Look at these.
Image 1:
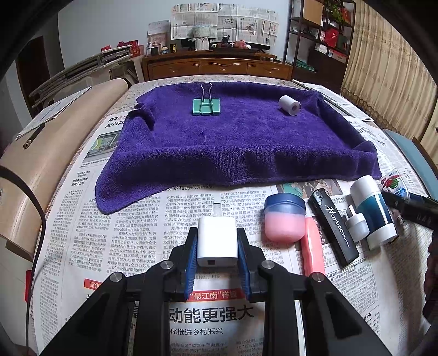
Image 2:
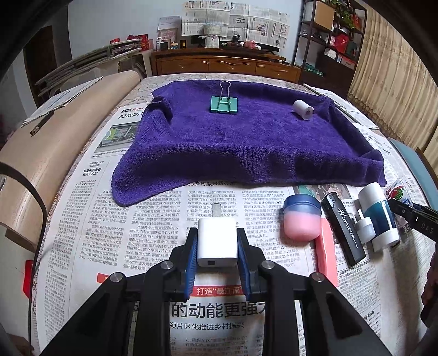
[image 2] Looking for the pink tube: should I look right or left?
Right.
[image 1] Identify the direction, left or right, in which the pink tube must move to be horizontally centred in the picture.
Left.
